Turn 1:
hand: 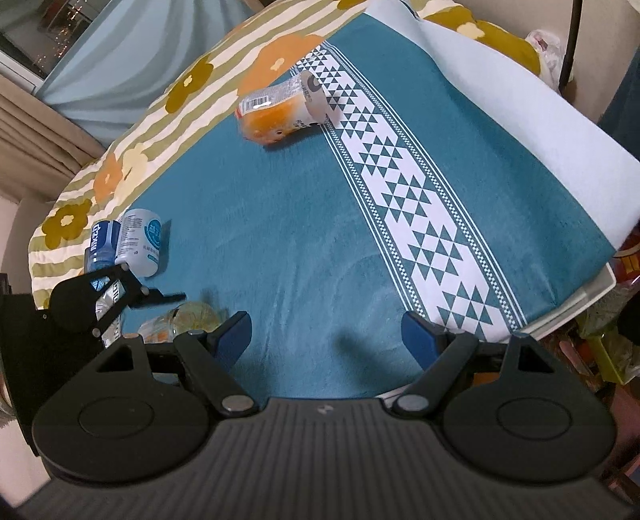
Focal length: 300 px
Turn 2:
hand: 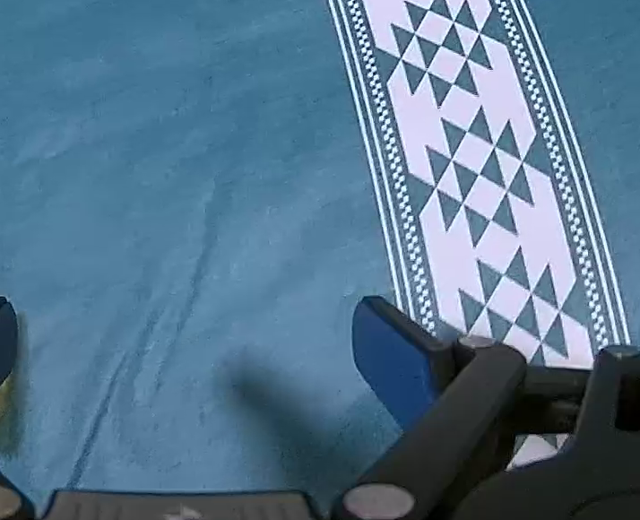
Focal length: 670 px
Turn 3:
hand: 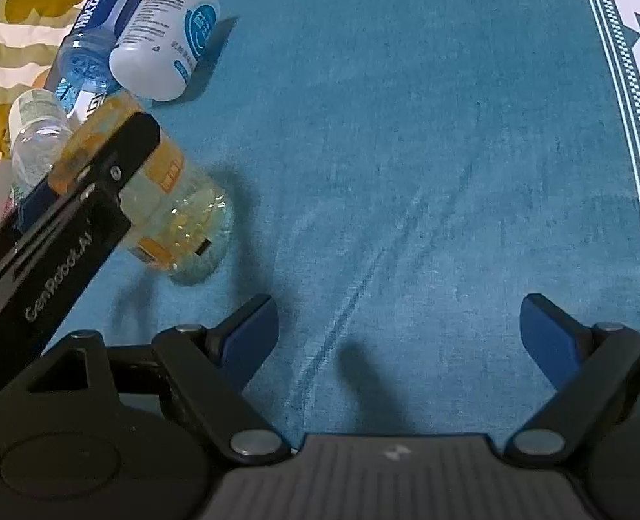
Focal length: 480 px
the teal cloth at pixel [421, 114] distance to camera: 8.3 in
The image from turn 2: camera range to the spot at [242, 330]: 9.0 in
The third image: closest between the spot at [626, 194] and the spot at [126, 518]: the spot at [126, 518]
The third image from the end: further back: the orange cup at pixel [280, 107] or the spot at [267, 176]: the spot at [267, 176]
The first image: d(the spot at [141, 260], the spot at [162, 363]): 11.5 in
